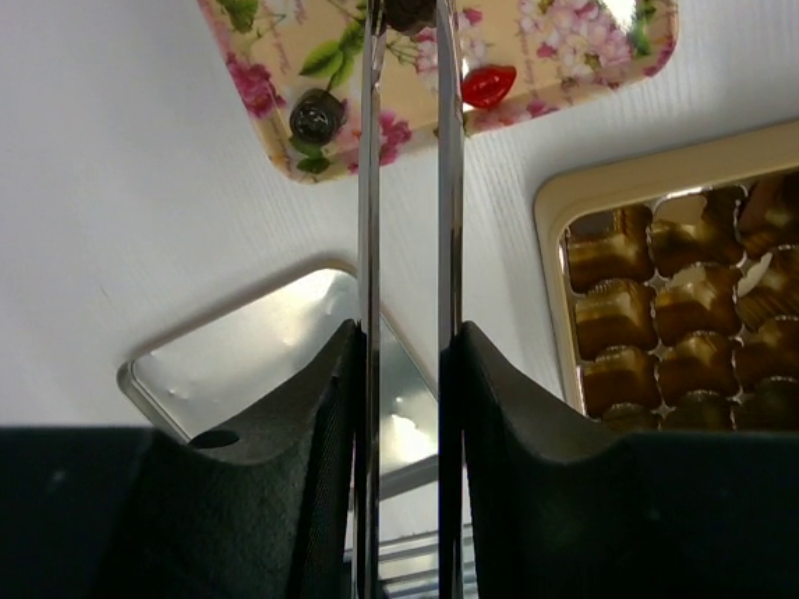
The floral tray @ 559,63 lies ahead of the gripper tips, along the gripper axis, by 18 centimetres.
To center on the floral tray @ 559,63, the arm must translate right.
